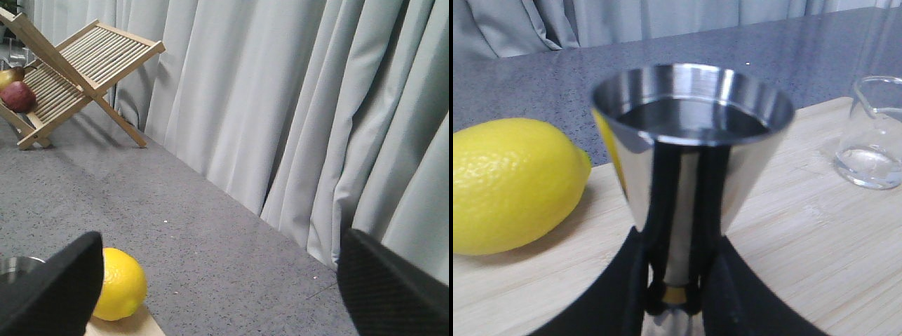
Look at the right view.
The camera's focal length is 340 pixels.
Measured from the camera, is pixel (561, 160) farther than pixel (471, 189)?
yes
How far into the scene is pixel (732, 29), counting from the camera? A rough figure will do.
roughly 61 centimetres
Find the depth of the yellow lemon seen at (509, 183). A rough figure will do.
roughly 15 centimetres
